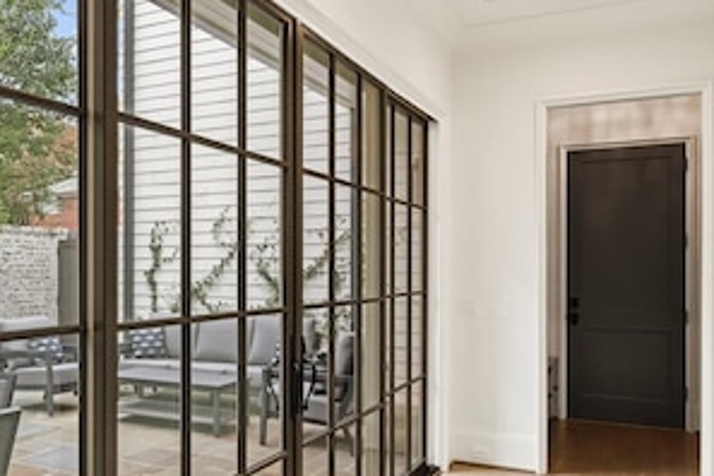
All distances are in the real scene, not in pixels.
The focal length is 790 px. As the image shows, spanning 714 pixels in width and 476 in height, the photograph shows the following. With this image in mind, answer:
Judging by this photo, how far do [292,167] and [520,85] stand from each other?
2.71 metres

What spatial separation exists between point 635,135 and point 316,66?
4294 millimetres

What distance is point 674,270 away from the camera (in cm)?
667

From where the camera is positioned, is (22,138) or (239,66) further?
(239,66)

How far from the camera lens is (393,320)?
414 centimetres

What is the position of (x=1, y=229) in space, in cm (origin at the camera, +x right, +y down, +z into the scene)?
(-72, -2, 152)

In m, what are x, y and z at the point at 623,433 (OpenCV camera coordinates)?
(1.93, 1.47, 6.36)

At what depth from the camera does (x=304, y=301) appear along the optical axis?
2.93 metres

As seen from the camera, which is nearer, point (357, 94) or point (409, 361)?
point (357, 94)

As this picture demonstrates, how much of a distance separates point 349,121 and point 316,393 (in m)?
1.19

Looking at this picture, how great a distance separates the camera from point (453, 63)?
17.2 ft

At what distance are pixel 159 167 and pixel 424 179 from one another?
2.95m

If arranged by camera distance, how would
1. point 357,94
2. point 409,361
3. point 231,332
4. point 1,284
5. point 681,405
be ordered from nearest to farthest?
point 1,284, point 231,332, point 357,94, point 409,361, point 681,405

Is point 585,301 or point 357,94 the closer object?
point 357,94

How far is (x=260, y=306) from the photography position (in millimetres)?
2590

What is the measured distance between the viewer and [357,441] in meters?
3.54

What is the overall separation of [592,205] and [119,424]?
563 cm

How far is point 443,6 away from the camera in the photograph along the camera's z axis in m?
4.57

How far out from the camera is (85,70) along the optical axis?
1.75m

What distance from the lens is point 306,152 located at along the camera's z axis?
9.92 ft

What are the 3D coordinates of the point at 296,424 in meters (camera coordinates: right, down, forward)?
(-0.22, 0.66, 2.80)

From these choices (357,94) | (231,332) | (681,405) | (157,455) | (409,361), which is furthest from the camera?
(681,405)

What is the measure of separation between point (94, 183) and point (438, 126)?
340cm
